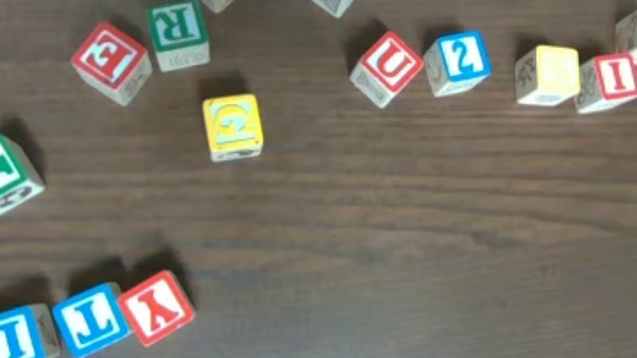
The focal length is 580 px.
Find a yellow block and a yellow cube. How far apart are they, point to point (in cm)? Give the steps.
Yellow block: pixel (558, 59), depth ≈ 37.0 cm
Yellow cube: pixel (233, 122), depth ≈ 32.3 cm
Gap across the image ≈ 20.7 cm
Depth gap = 37.0 - 32.3 = 4.7 cm
Straight-line distance = √(gap across the image² + depth gap²) = √(20.7² + 4.7²) = 21.2 cm
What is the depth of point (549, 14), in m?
0.410
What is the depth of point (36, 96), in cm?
33.3
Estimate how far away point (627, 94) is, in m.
0.377
